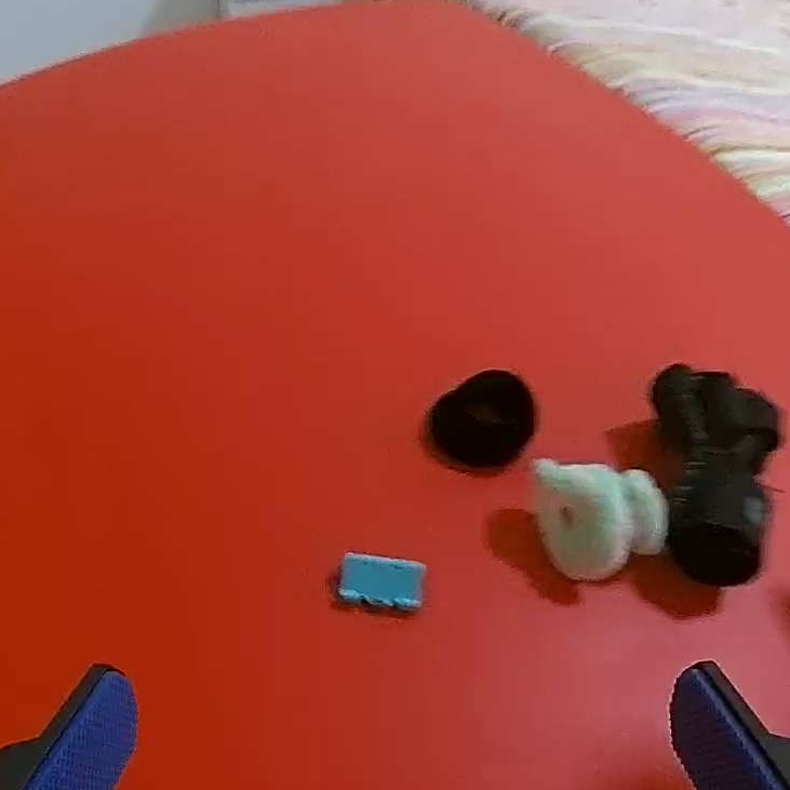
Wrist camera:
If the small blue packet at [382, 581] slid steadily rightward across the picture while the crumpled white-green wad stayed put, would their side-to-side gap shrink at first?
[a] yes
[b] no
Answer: a
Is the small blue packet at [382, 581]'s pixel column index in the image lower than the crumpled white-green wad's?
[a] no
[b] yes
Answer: b
